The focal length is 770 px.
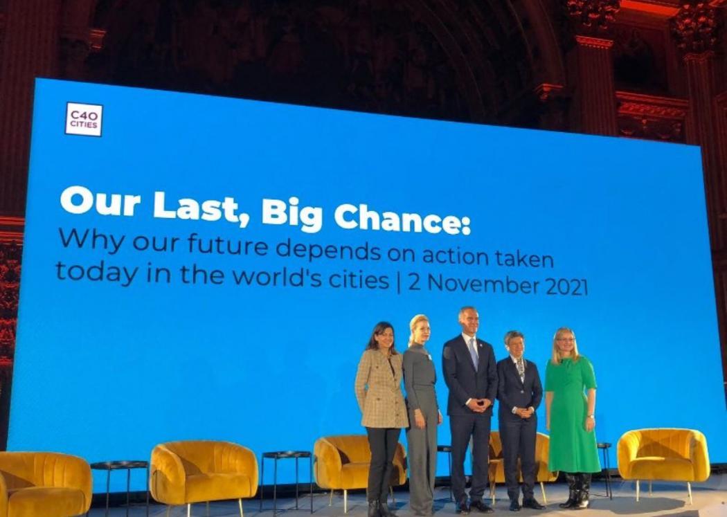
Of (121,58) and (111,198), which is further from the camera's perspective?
(121,58)

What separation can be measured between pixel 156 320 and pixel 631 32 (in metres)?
9.60

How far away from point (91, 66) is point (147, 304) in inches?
233

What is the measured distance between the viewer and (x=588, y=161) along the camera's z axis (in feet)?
26.2

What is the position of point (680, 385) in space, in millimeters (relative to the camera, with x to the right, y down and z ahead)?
(3279, 1316, 7961)

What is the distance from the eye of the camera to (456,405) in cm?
574

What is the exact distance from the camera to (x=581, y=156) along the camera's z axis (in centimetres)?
797

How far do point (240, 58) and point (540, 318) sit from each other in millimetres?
6871

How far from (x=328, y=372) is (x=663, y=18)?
30.3 ft

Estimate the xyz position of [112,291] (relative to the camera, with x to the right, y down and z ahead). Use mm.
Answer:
(-2087, 271, 6410)

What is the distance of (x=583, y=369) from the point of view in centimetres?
597

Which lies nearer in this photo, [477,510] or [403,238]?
[477,510]

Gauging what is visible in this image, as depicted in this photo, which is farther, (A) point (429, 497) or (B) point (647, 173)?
(B) point (647, 173)

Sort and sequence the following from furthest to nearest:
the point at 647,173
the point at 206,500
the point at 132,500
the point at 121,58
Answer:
the point at 121,58
the point at 647,173
the point at 132,500
the point at 206,500

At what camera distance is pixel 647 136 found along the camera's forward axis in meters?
12.1

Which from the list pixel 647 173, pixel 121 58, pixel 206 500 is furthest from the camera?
pixel 121 58

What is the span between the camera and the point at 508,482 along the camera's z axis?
5781mm

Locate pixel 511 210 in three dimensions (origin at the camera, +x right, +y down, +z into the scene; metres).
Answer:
(1.47, -0.47, 7.66)

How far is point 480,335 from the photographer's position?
730 centimetres

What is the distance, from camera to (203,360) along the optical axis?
6.58m

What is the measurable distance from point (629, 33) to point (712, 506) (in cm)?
1071

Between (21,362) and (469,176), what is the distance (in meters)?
4.34

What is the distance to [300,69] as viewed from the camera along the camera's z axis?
12.3m
